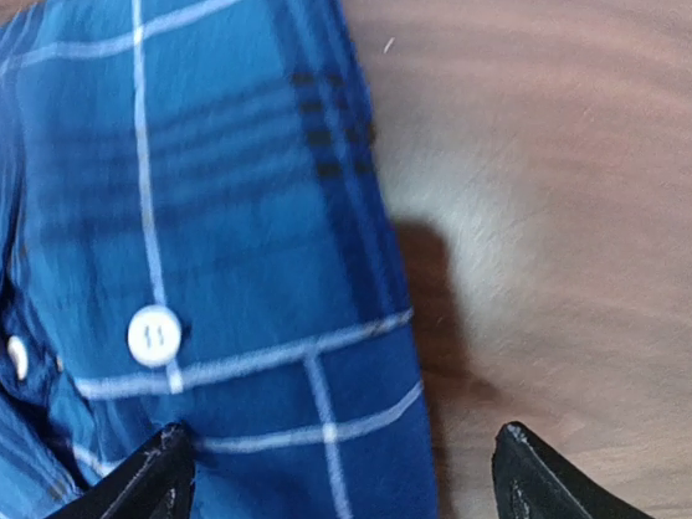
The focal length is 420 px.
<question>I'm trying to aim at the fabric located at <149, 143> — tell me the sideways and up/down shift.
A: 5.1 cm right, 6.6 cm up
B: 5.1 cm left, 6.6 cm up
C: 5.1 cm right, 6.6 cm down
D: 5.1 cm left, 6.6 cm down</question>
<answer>B</answer>
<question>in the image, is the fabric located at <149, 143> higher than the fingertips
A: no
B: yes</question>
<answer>B</answer>
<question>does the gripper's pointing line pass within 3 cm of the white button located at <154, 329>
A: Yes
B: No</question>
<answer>B</answer>
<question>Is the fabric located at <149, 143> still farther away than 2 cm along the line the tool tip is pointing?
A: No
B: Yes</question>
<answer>B</answer>
